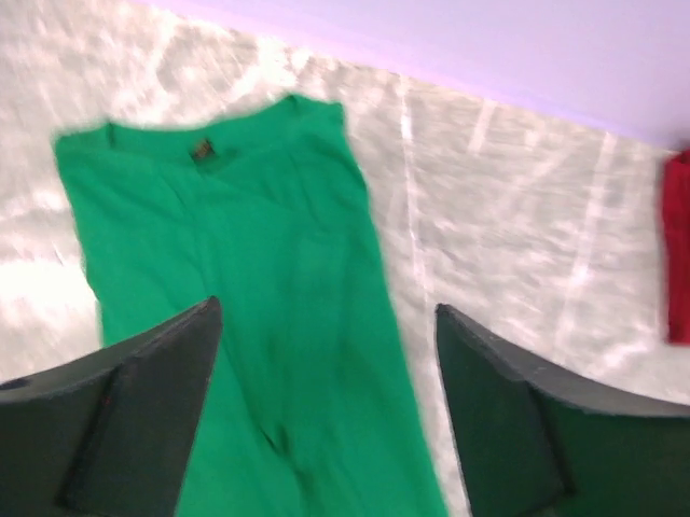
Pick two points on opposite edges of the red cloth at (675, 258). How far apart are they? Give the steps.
Physical size ≈ 20.0 cm
Endpoints: (675, 155), (675, 344)
Size in pixels = 344 - 155 = 189 px
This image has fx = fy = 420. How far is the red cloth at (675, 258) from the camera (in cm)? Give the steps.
Depth = focal length * physical size / size in pixels = 420 * 20.0 / 189 = 44.4 cm
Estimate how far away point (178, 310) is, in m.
0.287
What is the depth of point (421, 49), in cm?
34.0
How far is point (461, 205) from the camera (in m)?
0.370
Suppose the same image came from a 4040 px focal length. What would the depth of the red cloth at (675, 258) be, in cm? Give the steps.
Depth = focal length * physical size / size in pixels = 4040 * 20.0 / 189 = 427.5 cm
